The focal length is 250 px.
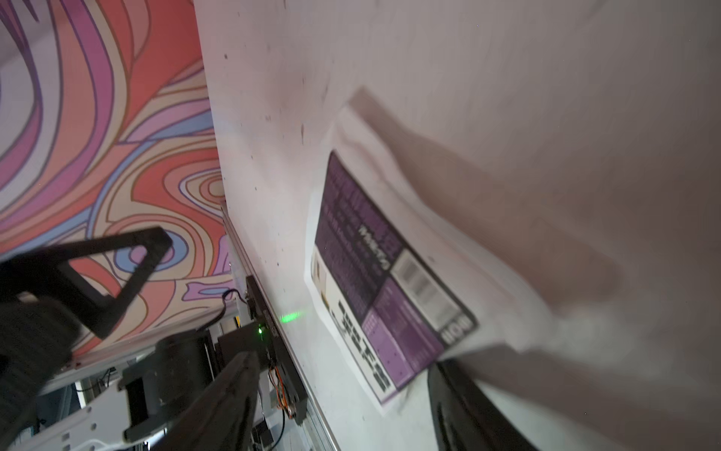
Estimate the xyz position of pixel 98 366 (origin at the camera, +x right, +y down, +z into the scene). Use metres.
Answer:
(-0.538, 0.282, 0.539)

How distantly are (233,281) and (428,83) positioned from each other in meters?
0.67

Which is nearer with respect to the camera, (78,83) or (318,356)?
(318,356)

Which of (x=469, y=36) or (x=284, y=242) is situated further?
(x=284, y=242)

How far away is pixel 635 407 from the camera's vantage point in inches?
2.11

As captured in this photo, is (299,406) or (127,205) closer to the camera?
(299,406)

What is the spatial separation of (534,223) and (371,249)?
55 mm

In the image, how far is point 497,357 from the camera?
7.7cm

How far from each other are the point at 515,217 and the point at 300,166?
0.427ft

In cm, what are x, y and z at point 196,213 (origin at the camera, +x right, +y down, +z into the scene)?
(-32.0, -2.3, 52.8)

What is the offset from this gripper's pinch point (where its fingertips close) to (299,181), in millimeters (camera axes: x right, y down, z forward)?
(-34, -78, 76)

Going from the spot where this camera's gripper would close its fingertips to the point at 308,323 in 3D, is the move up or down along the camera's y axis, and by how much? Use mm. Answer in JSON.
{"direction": "down", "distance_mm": 30}

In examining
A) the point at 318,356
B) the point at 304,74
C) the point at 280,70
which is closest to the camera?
the point at 304,74

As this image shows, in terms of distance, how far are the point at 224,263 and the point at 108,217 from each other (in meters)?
0.23

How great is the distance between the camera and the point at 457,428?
8.0cm

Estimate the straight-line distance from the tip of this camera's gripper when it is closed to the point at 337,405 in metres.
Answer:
0.14

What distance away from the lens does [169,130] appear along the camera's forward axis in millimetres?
438

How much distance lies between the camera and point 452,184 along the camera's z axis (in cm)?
7.7

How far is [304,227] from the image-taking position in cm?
18.1

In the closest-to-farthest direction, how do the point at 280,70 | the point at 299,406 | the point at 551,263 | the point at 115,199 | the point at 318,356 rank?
the point at 551,263, the point at 280,70, the point at 318,356, the point at 299,406, the point at 115,199

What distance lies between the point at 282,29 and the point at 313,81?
4.6cm

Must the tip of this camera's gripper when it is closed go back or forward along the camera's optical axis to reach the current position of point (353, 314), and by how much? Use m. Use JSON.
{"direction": "forward", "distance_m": 0.030}

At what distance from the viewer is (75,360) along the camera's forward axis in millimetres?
528

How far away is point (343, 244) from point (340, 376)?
115mm

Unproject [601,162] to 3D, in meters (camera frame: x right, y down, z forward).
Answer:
(0.050, -0.011, 0.050)

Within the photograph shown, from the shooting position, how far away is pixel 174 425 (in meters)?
0.06

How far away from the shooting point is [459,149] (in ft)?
0.24
